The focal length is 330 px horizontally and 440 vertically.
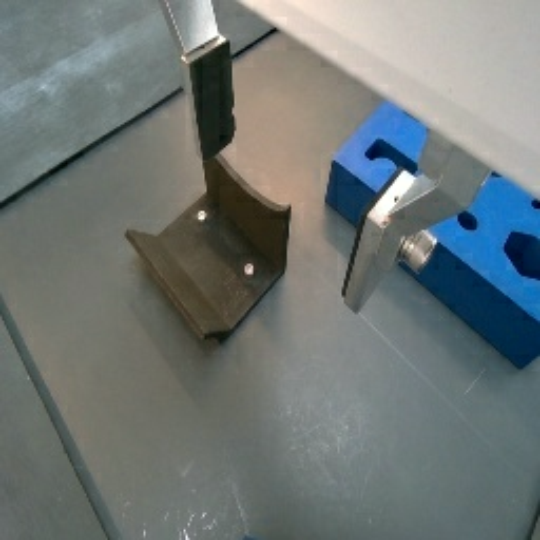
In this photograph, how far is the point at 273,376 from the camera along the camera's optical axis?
29.5 centimetres

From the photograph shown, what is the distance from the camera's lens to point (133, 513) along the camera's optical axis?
0.809 feet

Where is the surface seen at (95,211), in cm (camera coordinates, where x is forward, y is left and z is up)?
(37.6, 19.3, 5.0)

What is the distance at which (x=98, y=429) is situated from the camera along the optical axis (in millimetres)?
273

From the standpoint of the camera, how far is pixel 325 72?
0.502 meters

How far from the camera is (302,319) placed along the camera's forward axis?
1.049 ft

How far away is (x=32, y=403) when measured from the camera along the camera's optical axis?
26.9 cm

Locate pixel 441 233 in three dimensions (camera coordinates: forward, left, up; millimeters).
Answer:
(304, -165, 26)

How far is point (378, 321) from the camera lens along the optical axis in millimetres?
319

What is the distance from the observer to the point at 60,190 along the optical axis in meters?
0.389

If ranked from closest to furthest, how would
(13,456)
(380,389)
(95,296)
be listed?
(13,456) → (380,389) → (95,296)

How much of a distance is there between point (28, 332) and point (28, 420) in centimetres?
7.9

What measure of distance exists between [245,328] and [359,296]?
0.194 meters

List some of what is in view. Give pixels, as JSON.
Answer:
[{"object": "board", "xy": [452, 222]}]

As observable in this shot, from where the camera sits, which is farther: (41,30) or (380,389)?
(41,30)

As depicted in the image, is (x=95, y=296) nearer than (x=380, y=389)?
No

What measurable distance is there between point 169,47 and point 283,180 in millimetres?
228

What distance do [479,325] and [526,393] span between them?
55 mm
